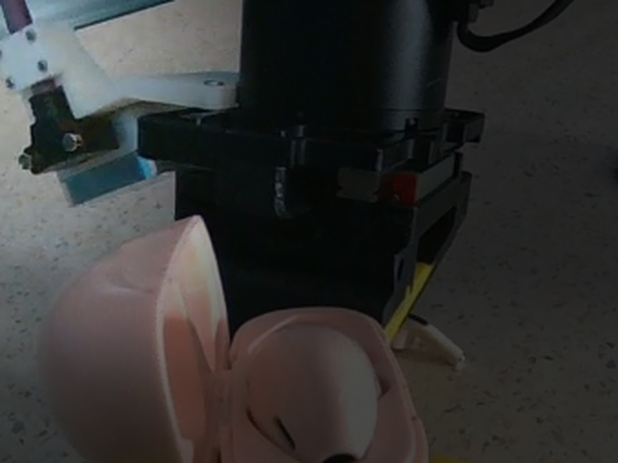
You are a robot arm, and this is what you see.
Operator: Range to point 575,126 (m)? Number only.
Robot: 0.388
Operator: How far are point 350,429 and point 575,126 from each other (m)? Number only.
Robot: 0.362
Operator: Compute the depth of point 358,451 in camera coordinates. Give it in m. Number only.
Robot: 0.064
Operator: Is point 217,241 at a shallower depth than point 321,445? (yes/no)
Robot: no
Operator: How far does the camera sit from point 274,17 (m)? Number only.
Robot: 0.172
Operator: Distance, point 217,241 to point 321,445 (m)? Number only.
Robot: 0.126
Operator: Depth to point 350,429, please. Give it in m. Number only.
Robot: 0.064
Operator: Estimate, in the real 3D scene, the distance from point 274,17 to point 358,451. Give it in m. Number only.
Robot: 0.130
